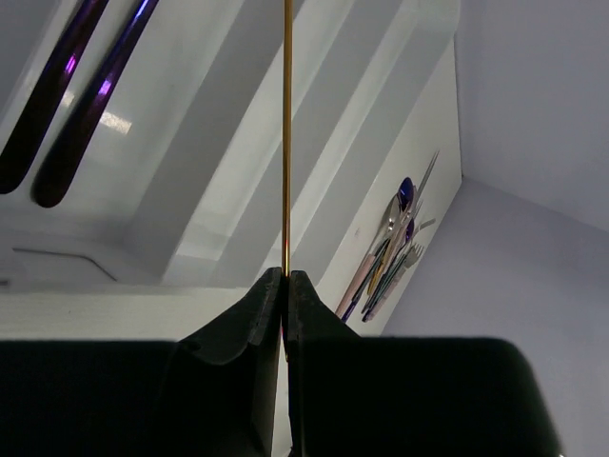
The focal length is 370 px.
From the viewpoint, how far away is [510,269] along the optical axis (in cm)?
97.8

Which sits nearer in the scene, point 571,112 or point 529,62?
point 529,62

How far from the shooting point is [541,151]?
659 mm

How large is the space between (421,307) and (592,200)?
482 mm

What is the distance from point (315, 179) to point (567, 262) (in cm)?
91.4

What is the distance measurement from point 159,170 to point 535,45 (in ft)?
1.483

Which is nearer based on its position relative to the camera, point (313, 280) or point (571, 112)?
point (313, 280)

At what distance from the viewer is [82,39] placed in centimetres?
12.1

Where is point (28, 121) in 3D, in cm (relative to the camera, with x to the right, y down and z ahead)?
(-8.9, -3.7, 12.0)

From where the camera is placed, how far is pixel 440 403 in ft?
0.099

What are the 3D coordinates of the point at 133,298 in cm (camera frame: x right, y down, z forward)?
(-9.3, 3.6, 20.6)

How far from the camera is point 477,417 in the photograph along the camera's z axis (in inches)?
1.16

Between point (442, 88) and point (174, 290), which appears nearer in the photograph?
point (174, 290)

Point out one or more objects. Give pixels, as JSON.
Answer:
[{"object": "slim gold metal utensil", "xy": [286, 143]}]

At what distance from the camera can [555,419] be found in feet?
2.941

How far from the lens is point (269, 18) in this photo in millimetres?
176

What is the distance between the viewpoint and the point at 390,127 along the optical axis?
1.077ft

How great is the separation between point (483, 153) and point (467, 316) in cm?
44.9
